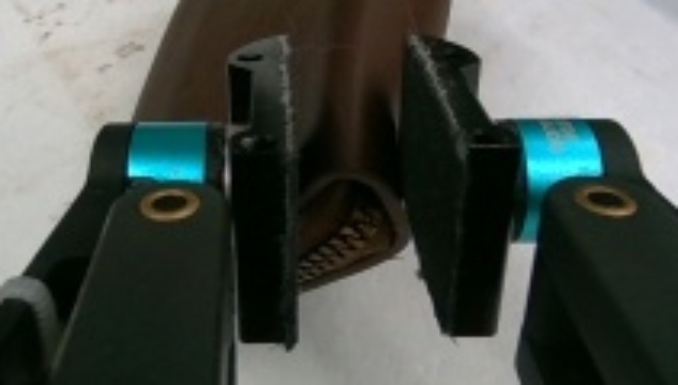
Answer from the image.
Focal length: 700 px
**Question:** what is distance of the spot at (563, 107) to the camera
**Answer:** 19 centimeters

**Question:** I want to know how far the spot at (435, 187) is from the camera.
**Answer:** 10 centimeters

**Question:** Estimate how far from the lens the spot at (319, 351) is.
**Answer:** 16 centimeters

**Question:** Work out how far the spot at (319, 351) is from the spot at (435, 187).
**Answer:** 7 centimeters

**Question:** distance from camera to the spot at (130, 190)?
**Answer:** 8 centimeters

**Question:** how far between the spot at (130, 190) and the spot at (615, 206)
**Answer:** 5 centimeters

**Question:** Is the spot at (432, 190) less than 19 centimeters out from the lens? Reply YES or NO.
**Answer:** YES

